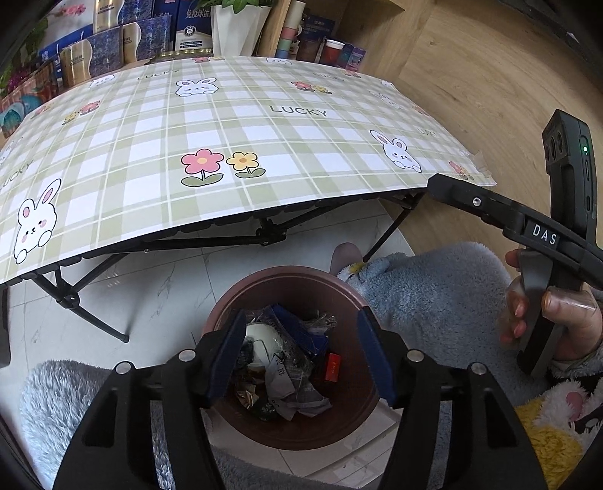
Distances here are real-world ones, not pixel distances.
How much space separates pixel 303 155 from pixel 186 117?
0.522ft

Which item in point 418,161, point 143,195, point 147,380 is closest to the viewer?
point 147,380

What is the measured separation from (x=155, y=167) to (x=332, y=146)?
20.2 centimetres

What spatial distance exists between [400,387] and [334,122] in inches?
13.36

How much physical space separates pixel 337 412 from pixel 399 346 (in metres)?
0.300

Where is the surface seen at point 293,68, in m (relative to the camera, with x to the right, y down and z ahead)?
(-0.015, -0.449, 0.444)

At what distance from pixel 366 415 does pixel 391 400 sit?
0.868 feet

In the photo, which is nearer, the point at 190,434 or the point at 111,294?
the point at 190,434

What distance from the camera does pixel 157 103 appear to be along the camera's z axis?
0.784ft

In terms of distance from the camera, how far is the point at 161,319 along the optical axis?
1.764ft

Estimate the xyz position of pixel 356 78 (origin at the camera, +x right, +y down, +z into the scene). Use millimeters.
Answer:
(173, -525, 550)

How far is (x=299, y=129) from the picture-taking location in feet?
0.874

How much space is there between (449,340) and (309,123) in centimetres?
35.1

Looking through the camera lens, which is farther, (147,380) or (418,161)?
(418,161)

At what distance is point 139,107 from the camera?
22.7cm

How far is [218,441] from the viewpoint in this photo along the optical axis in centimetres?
38.8

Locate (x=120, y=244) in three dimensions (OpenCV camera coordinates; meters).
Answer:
(-0.135, -0.005, 0.136)

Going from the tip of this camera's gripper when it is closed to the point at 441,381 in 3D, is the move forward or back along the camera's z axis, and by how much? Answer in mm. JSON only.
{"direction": "back", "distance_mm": 69}

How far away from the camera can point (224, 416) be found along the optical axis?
0.211m

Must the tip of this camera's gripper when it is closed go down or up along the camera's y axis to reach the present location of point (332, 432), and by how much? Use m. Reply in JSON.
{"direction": "down", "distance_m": 0.203}

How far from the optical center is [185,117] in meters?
0.229

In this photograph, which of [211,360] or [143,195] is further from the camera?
[143,195]

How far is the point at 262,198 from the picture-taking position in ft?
0.618

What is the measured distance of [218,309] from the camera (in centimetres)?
27.7

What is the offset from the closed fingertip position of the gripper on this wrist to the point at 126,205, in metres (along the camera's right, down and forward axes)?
(-0.143, -0.072, 0.019)

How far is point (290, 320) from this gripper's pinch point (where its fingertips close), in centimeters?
28.1

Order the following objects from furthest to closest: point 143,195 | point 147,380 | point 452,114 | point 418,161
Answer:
point 452,114
point 418,161
point 143,195
point 147,380
